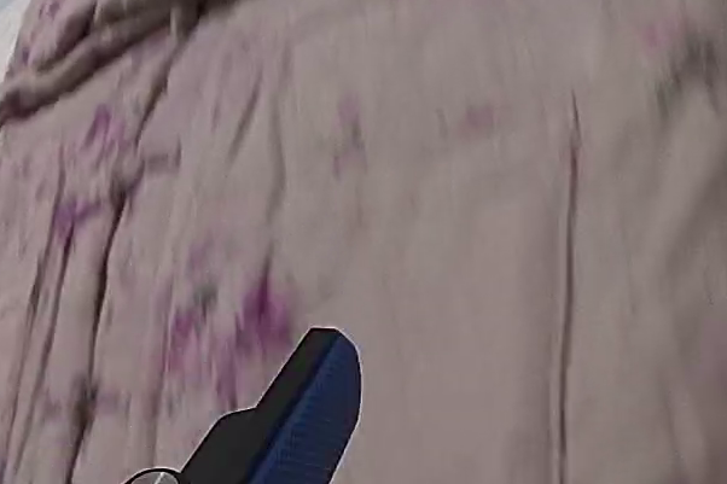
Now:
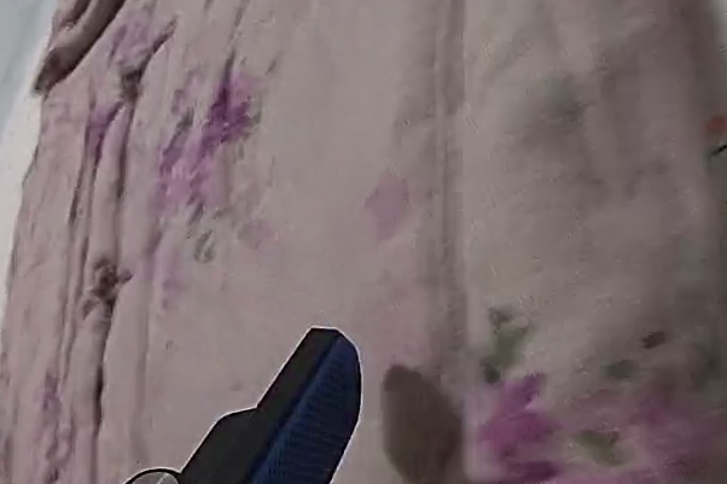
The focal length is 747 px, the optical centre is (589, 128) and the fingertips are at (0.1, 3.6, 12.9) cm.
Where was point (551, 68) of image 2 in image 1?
[664, 450]
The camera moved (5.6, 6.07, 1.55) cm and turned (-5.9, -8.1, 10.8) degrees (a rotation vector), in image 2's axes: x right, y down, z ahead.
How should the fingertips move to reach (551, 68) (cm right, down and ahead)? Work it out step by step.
Same point in image 1: (664, 450)
Lens distortion: too large to triangulate
Depth ≈ 13.9 cm
Right of the camera = (x − centre x) × depth / focal length = (551 − 589) × 13.9 / 747 = -0.7 cm
Down from the camera = (y − centre y) × depth / focal length = (68 − 128) × 13.9 / 747 = -1.1 cm
Offset = (right, down, depth) − fingertips = (-0.7, -1.1, 13.9) − (0.1, 3.6, 12.9) = (-0.8, -4.7, 1.0) cm
Between the fingers? no
